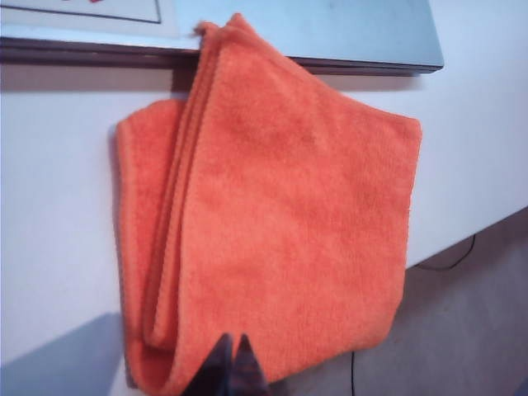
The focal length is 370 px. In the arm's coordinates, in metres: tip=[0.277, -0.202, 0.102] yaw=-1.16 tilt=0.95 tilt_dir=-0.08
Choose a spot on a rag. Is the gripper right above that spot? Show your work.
Rag: at (280, 214)
Spot straight below the gripper: (158, 335)
Gap right in the picture ≈ 0.059 m
Gap up in the picture ≈ 0.057 m
Picture right, in the arm's axes = (cos(yaw), sin(yaw)) = (cos(-1.16), sin(-1.16)) = (0.399, -0.917)
Picture up, in the arm's axes = (-sin(yaw), cos(yaw)) = (0.917, 0.399)
Move = gap right * picture right + gap up * picture up = 0.059 * (0.399, -0.917) + 0.057 * (0.917, 0.399) = (0.076, -0.031) m
Goal = tip + move = (0.277, -0.202) + (0.076, -0.031) = (0.353, -0.233) m
Length of the move = sqrt(0.076^2 + (-0.031)^2) = 0.082 m
Lined up (within 0.02 m)? 0.082 >= 0.02, so no
